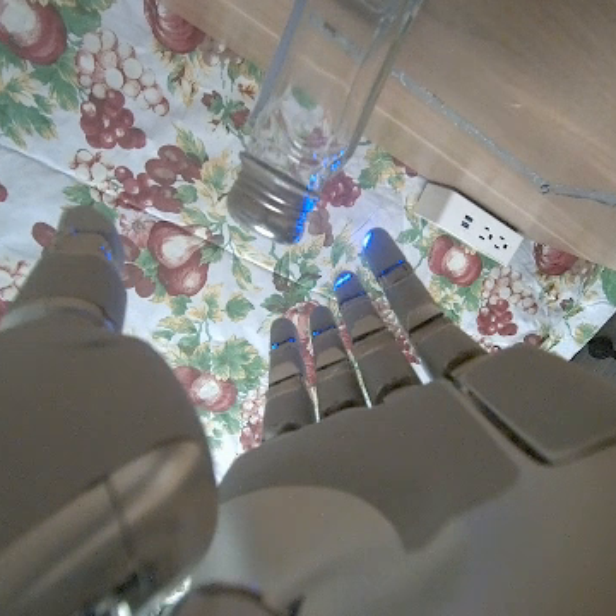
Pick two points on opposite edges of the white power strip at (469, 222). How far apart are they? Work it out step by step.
True size ≈ 14.7 cm
Opposite edges: (423, 194), (515, 251)
Size in pixels = √((515 - 423)² + (251 - 194)²) = 108 px
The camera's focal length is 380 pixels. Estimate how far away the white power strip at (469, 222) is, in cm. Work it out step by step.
Depth = focal length · true size / size in pixels = 380 · 14.7 / 108 = 51.7 cm
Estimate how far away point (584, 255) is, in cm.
44.4
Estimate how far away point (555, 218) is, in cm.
34.9
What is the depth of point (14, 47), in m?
0.375
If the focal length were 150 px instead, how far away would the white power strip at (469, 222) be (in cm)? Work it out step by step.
Depth = focal length · true size / size in pixels = 150 · 14.7 / 108 = 20.4 cm
